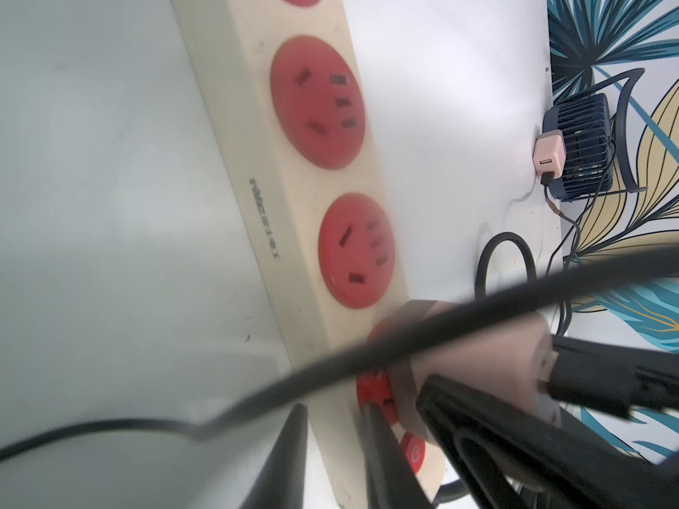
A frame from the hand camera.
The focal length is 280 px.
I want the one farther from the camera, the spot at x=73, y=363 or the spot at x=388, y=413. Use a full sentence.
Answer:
Checking the spot at x=73, y=363 against the spot at x=388, y=413, the farther from the camera turns out to be the spot at x=388, y=413.
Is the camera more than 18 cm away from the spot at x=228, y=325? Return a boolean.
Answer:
False
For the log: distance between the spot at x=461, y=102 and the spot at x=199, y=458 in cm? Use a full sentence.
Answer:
Between the spot at x=461, y=102 and the spot at x=199, y=458, the distance is 26.0 cm.
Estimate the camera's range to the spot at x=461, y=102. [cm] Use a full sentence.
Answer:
From where the picture was taken, the spot at x=461, y=102 is about 22.5 cm away.
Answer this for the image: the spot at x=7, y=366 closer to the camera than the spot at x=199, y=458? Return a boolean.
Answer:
True
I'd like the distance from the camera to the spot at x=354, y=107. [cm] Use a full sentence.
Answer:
From the lens, the spot at x=354, y=107 is about 9.3 cm away.
